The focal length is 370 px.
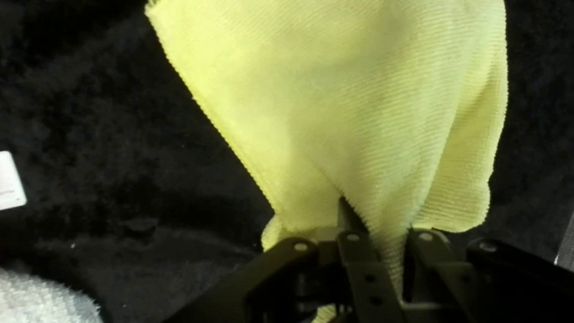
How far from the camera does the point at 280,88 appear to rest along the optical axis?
0.156 meters

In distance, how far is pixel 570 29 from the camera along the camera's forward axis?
0.186 m

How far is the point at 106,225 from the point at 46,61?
94mm

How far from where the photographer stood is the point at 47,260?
0.229 m

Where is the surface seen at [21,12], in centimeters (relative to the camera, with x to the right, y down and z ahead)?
(-13.1, -7.4, 19.1)

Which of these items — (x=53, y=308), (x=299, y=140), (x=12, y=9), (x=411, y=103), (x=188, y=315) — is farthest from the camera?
(x=53, y=308)

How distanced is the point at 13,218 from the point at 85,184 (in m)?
0.049

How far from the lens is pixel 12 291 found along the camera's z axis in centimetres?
20.2

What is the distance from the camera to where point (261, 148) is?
16.3cm

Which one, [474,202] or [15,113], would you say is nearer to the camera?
[474,202]

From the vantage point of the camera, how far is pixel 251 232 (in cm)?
22.1

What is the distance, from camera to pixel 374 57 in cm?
13.5

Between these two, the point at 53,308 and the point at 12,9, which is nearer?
the point at 12,9

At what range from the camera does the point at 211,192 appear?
8.46 inches

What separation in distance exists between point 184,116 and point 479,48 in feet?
0.475

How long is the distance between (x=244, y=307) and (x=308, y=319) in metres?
0.039

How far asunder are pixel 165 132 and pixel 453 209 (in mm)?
150

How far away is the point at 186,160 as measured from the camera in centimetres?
21.0

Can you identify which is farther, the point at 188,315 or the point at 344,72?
the point at 344,72

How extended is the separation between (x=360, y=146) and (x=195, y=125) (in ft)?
0.340

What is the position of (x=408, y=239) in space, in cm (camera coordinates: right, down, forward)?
(4.4, 2.9, 13.3)

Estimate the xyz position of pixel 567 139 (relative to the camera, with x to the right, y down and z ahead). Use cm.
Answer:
(15.8, -1.2, 20.3)

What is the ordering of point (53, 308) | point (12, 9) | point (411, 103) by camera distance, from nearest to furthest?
point (411, 103) < point (12, 9) < point (53, 308)
